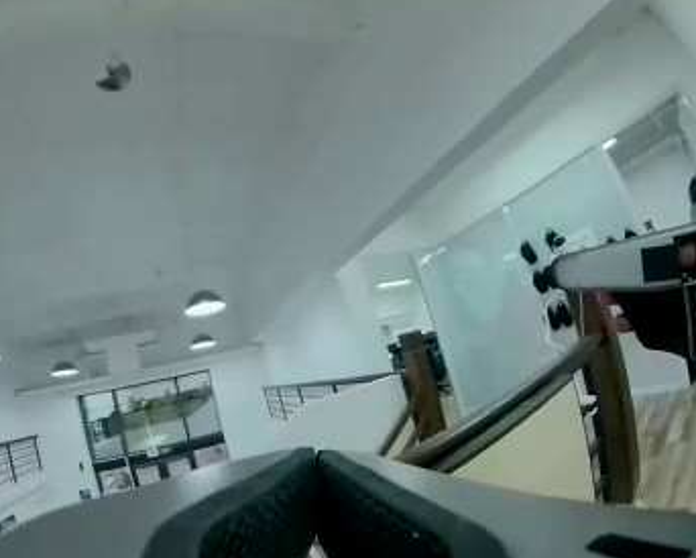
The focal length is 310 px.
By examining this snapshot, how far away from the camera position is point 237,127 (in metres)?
2.807

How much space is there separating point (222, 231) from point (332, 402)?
3236mm

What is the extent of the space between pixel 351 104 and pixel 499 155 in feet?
6.528

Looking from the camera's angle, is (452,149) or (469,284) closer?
(452,149)

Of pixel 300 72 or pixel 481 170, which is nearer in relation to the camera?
pixel 300 72

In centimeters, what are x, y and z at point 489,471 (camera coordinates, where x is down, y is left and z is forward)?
(40.6, -31.3, 56.8)

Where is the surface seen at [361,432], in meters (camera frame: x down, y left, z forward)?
(1.097, -0.111, 2.049)

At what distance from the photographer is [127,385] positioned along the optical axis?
17.850 feet

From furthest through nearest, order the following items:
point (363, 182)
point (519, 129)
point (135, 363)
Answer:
1. point (135, 363)
2. point (519, 129)
3. point (363, 182)

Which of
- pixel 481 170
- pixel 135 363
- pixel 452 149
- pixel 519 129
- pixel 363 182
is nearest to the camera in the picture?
pixel 452 149

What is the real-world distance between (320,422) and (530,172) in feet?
10.833

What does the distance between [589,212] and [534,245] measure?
2.299ft

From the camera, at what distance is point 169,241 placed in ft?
13.141

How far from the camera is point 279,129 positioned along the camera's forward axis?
120.15 inches

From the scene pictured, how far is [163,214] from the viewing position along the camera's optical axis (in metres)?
3.522

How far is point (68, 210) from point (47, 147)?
1.012 meters

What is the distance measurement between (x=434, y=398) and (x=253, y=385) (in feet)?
16.297

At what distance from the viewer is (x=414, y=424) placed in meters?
2.283

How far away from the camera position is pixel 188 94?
2.244 metres

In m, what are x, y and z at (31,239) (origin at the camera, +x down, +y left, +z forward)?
(-0.591, 4.003, 2.751)

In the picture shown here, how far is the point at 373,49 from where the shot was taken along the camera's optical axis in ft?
6.627

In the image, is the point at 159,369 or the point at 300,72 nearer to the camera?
the point at 300,72

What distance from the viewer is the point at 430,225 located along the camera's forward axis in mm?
4383
